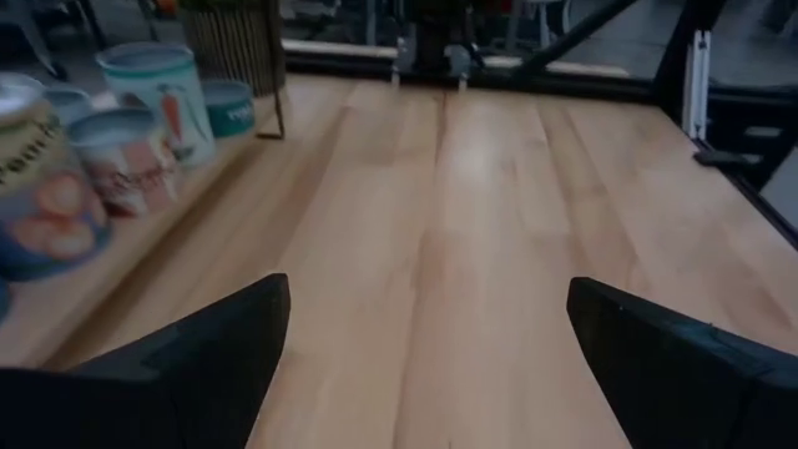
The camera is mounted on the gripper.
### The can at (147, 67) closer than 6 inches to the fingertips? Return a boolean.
False

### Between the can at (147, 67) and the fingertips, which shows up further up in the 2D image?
The can at (147, 67)

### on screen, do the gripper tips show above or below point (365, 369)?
Above

